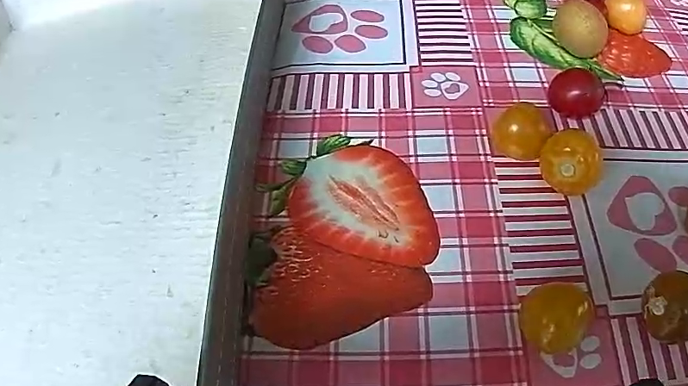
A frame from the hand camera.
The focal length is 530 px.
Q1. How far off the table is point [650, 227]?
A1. around 0.0 cm

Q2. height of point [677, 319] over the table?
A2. around 1.5 cm

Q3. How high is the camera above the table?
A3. around 14.8 cm

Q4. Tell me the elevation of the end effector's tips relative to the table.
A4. around 2.1 cm

